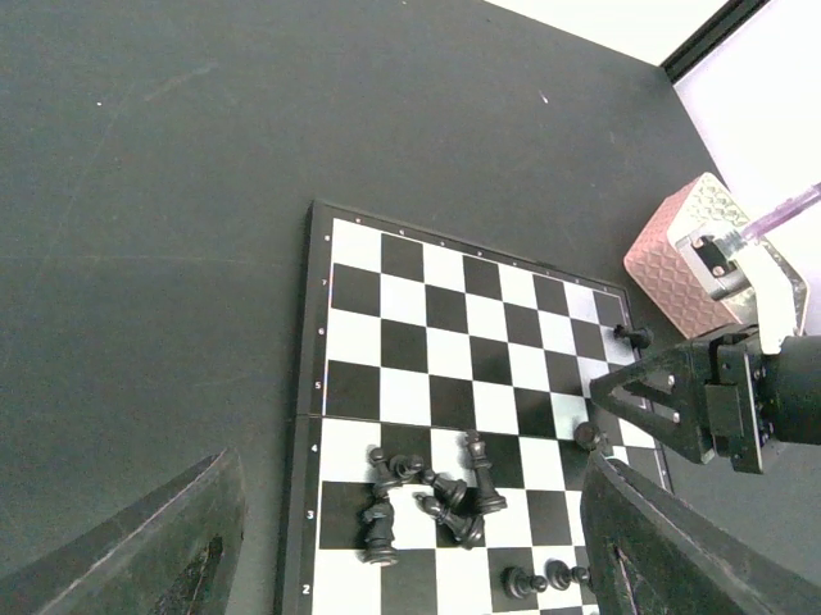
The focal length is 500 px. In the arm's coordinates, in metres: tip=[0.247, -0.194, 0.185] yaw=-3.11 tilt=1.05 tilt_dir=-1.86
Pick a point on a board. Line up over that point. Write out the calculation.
Board: at (438, 336)
Going straight down, the gripper lands at: (232, 547)
Gap right in the image ≈ 0.100 m
Gap up in the image ≈ 0.127 m
Image right, in the arm's axes = (cos(yaw), sin(yaw)) = (cos(-3.11), sin(-3.11)) = (-1.000, -0.032)
Image up, in the arm's axes = (-sin(yaw), cos(yaw)) = (0.032, -1.000)
Move = gap right * image right + gap up * image up = 0.100 * (-1.000, -0.032) + 0.127 * (0.032, -1.000) = (-0.096, -0.130) m
New position = tip + move = (0.247, -0.194) + (-0.096, -0.130) = (0.151, -0.324) m
Length of the move = sqrt((-0.096)^2 + (-0.130)^2) = 0.162 m
Already lined up (within 0.02 m)? 0.162 >= 0.02, so no
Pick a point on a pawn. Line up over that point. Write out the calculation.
Pawn: at (520, 583)
Going straight down, the gripper lands at: (232, 547)
Gap right in the image ≈ 0.148 m
Gap up in the image ≈ -0.012 m
Image right, in the arm's axes = (cos(yaw), sin(yaw)) = (cos(-3.11), sin(-3.11)) = (-1.000, -0.032)
Image up, in the arm's axes = (-sin(yaw), cos(yaw)) = (0.032, -1.000)
Move = gap right * image right + gap up * image up = 0.148 * (-1.000, -0.032) + (-0.012) * (0.032, -1.000) = (-0.148, 0.007) m
New position = tip + move = (0.247, -0.194) + (-0.148, 0.007) = (0.099, -0.187) m
Length of the move = sqrt((-0.148)^2 + 0.007^2) = 0.148 m
Already lined up (within 0.02 m)? 0.148 >= 0.02, so no
